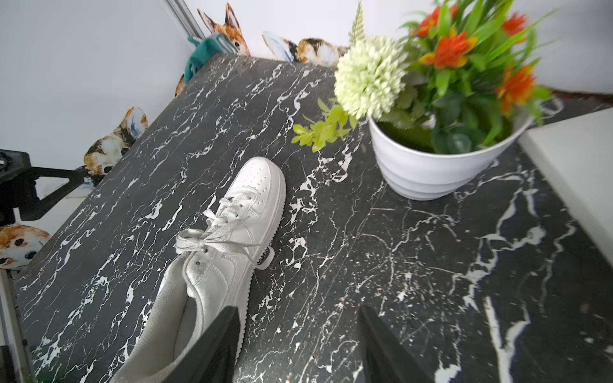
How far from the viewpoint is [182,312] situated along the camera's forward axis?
0.799 ft

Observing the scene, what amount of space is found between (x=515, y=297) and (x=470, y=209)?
0.293 feet

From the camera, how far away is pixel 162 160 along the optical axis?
1.604 feet

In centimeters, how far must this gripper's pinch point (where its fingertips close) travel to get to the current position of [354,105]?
16.7

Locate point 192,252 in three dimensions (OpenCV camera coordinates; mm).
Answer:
(-112, 58, 228)

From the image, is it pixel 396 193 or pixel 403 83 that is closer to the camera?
pixel 403 83

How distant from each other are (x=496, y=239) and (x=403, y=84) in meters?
0.19

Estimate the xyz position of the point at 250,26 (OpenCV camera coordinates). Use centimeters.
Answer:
(-11.4, -37.6, 51.6)

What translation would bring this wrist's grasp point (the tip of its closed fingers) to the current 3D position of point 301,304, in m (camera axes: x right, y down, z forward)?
(0.004, 0.078, 0.172)

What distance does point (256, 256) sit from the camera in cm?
28.1

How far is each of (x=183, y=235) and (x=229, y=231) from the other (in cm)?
5.0

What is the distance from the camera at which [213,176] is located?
41.5cm

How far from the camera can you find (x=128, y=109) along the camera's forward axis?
58.8 cm

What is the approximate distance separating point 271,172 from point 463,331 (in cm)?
27.6

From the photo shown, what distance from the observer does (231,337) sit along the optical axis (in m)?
0.09

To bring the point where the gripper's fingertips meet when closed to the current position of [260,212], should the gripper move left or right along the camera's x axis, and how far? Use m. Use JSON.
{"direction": "left", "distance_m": 0.049}

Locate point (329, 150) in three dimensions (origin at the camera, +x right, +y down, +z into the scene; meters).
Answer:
(0.052, -0.067, 0.355)

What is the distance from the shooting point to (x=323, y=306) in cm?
25.8

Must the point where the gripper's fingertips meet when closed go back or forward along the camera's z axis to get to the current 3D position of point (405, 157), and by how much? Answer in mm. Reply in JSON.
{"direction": "forward", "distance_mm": 98}

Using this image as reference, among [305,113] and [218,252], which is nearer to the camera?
[218,252]

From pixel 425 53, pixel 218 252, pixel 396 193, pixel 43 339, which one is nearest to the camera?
pixel 425 53

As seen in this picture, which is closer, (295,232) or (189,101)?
(295,232)

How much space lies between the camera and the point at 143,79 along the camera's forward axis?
0.59 metres

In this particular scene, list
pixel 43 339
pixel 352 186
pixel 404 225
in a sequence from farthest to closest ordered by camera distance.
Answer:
pixel 43 339
pixel 352 186
pixel 404 225

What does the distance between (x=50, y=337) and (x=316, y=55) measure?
0.70 metres

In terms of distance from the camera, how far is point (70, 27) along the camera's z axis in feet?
1.51

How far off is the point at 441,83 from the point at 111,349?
51.4 cm
